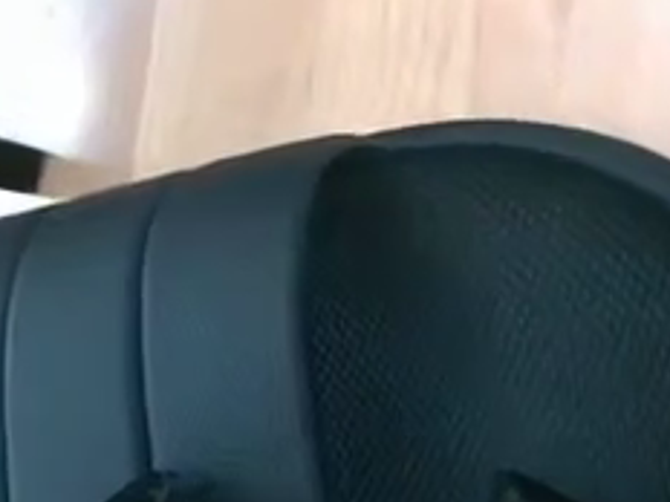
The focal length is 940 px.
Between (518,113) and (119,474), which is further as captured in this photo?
(518,113)

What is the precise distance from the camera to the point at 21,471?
12.3 cm

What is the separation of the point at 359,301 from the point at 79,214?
4.7 cm

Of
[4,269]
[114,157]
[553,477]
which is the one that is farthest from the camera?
[114,157]

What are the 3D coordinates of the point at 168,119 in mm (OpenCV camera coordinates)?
(-35, -27, 197)

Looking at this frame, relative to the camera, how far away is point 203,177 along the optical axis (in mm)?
125

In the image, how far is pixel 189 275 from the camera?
116 mm

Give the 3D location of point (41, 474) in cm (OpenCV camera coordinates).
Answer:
(-4.0, 3.0, 12.1)

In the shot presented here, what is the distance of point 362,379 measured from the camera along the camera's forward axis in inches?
4.23

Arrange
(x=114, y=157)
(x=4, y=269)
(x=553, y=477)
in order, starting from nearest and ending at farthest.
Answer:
(x=553, y=477)
(x=4, y=269)
(x=114, y=157)

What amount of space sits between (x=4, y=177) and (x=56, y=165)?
0.041 feet

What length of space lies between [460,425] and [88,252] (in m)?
0.056

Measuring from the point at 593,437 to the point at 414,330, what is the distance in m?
0.023

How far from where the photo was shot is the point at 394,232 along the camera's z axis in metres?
0.113

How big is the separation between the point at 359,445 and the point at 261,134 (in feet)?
0.290

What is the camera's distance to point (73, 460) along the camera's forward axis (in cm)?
11.9

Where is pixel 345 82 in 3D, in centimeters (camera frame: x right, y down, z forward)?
(0.1, -2.9, 17.0)

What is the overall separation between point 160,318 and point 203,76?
3.47 inches

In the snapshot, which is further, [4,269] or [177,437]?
[4,269]

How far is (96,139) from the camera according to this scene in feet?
0.693

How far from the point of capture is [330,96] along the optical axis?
0.171 m

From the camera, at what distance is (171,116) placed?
196 mm
